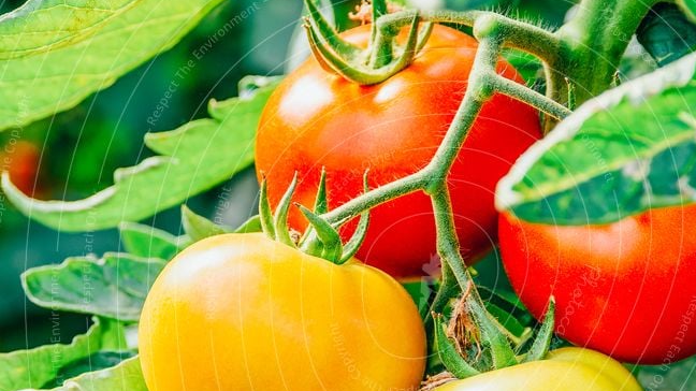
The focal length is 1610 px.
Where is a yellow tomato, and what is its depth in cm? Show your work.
Position in the image: (279, 353)
Endpoints: (142, 321), (415, 388)
Apparent size = √((415 − 142)² + (388 − 321)²) = 281 px
Physical size ≈ 6.9 cm
Depth = focal length × physical size ÷ apparent size = 1610 × 6.9 ÷ 281 = 39.5 cm
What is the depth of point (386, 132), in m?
0.42
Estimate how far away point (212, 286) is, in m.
0.39
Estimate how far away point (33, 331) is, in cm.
54.9
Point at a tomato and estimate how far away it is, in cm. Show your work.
Position in the image: (393, 148)
Endpoints: (258, 135), (518, 157)
Apparent size = √((518 − 258)² + (157 − 135)²) = 261 px
Physical size ≈ 6.9 cm
Depth = focal length × physical size ÷ apparent size = 1610 × 6.9 ÷ 261 = 42.6 cm
